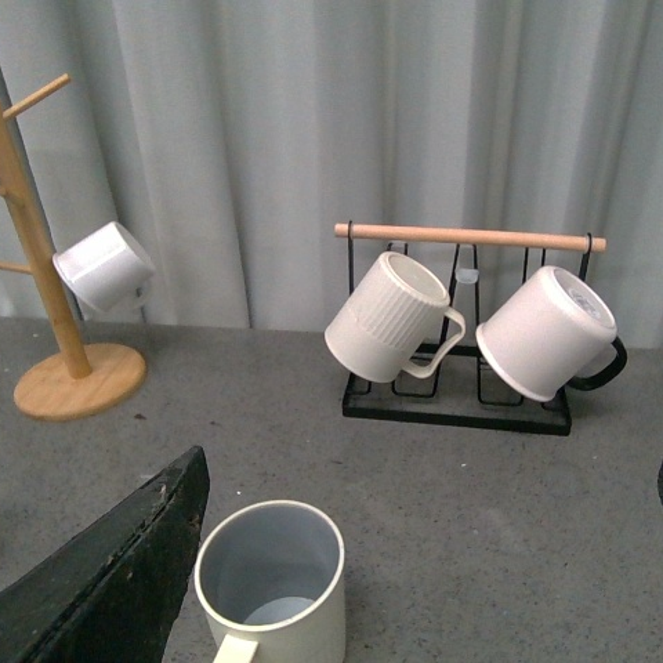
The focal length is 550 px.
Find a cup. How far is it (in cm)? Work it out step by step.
Position in the image: (399, 300)
Edge pixels: (362, 376), (435, 276)
Apparent size = √((435 − 362)² + (376 − 276)²) = 124 px
True size ≈ 11.3 cm
Depth = focal length × true size / apparent size = 550 × 11.3 / 124 = 50.1 cm
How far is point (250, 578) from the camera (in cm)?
35.3
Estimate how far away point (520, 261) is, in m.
0.55
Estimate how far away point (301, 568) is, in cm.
36.6
